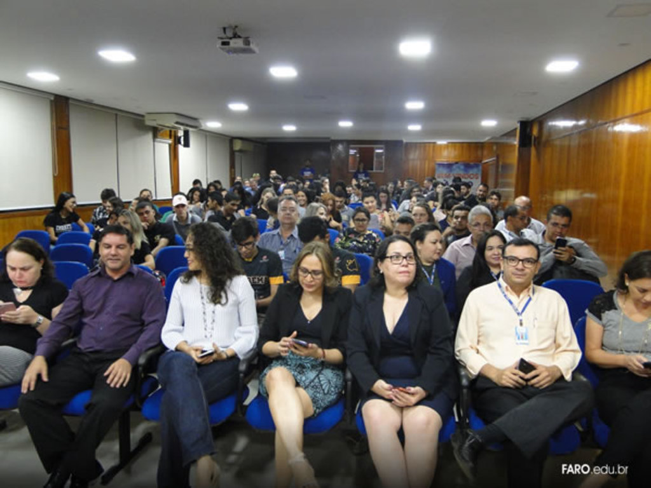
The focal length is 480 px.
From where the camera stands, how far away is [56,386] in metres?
2.56

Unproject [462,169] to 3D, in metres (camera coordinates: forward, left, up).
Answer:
(19.89, -5.67, 3.09)

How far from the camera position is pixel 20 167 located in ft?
27.5

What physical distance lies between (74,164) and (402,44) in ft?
24.3

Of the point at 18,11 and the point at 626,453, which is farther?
the point at 18,11

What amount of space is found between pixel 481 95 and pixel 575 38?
11.8 ft

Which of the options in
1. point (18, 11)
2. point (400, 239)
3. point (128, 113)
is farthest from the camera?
point (128, 113)

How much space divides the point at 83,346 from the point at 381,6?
3.56m

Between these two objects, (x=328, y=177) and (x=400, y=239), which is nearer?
(x=400, y=239)

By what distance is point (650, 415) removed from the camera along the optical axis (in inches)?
87.1

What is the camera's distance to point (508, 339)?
255 cm

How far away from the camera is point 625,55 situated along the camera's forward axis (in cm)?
570

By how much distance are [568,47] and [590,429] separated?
15.1 feet

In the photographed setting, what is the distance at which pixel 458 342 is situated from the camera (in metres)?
2.65

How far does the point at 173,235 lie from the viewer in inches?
204

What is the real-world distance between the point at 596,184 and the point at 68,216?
7.93 metres

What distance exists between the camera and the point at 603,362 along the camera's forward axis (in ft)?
8.26

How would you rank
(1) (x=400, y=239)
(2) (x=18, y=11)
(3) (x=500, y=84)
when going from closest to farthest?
(1) (x=400, y=239) < (2) (x=18, y=11) < (3) (x=500, y=84)

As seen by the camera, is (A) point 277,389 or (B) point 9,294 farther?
(B) point 9,294

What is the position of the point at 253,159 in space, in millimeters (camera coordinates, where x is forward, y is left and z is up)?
(20891, 3109, 3689)

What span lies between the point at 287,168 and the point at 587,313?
20083 millimetres

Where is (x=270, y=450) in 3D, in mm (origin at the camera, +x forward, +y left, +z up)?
(2951, 338, -1267)

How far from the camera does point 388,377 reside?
2617 mm
